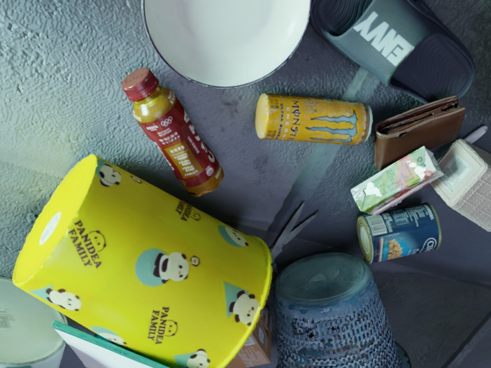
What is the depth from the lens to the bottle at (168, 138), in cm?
80.3
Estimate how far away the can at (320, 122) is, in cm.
83.6
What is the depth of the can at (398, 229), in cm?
98.1
